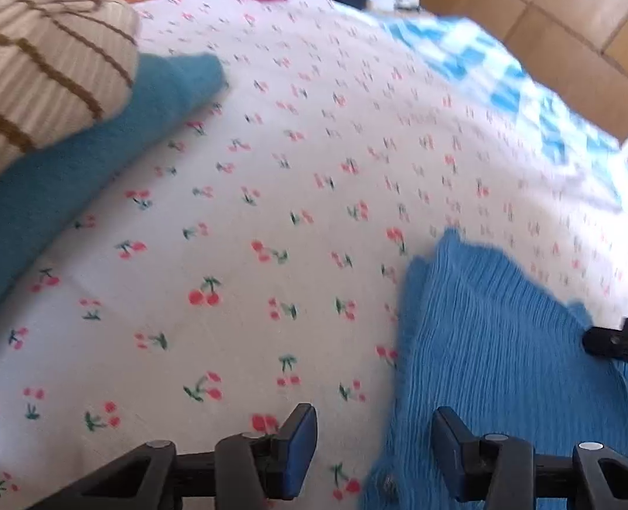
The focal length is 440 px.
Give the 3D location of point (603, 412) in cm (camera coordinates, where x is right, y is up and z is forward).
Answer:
(15.1, -8.0, 18.1)

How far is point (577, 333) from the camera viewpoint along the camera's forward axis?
231 millimetres

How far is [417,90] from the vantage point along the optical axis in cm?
49.5

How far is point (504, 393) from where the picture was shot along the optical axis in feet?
0.589

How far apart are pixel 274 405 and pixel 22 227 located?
0.128 metres

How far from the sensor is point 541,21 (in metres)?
1.710

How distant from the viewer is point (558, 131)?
717 mm

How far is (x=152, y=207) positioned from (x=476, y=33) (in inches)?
42.79

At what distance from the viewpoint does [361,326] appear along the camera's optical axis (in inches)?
8.10

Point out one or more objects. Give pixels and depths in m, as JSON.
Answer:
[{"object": "bright blue ribbed-knit cardigan", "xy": [487, 351], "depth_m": 0.200}, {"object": "teal fleece garment", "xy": [20, 223], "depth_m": 0.149}]

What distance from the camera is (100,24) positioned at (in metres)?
0.156

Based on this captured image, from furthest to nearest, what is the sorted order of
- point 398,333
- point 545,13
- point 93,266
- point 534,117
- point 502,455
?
1. point 545,13
2. point 534,117
3. point 398,333
4. point 93,266
5. point 502,455

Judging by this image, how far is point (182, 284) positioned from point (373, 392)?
9.5 cm

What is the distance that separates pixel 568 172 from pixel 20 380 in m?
0.653

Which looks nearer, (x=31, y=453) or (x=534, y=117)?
(x=31, y=453)

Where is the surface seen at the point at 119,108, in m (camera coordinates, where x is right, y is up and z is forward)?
(-0.083, 0.064, 0.166)

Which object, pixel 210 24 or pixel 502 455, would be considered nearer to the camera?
pixel 502 455

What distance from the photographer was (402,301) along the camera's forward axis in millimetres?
225
